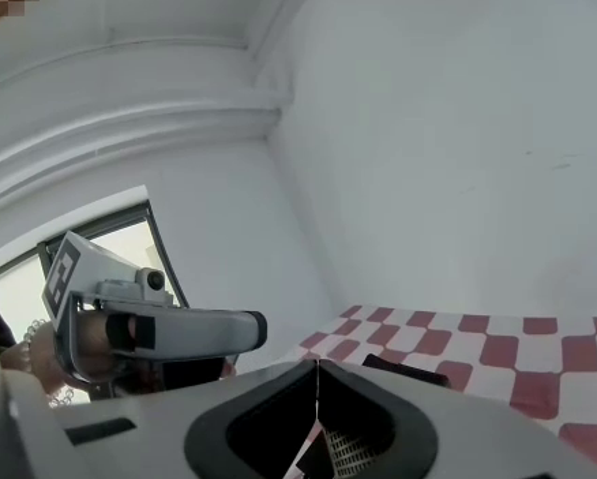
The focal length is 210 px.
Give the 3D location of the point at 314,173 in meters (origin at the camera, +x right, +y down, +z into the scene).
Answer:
(0.107, -0.466, 1.439)

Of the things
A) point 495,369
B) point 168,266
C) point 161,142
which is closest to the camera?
point 495,369

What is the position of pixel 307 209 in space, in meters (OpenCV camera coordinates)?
(0.068, -0.239, 1.630)

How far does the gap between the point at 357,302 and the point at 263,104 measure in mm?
1651

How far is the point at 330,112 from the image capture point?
45.47 inches

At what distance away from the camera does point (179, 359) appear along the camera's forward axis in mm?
95

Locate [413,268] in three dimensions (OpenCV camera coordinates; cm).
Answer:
(63.9, 15.3, 103.6)

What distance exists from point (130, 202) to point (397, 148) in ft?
5.790

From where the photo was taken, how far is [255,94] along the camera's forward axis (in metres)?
1.286

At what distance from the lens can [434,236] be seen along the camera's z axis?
89.7 cm

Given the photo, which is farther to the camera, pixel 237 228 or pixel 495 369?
pixel 237 228

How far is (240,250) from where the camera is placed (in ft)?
4.797

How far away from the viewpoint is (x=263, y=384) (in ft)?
0.242

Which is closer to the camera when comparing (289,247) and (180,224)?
(180,224)

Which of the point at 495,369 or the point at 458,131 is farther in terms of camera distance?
the point at 458,131

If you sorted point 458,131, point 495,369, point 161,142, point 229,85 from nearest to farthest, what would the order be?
point 495,369 → point 458,131 → point 161,142 → point 229,85

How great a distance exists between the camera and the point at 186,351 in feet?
0.313

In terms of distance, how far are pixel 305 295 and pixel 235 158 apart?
4.082ft

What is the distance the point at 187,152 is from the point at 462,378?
71.83 inches

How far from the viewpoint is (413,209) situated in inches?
37.28

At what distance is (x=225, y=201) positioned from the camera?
1484mm

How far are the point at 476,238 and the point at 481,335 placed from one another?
2.109ft

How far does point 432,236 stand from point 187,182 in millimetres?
1569
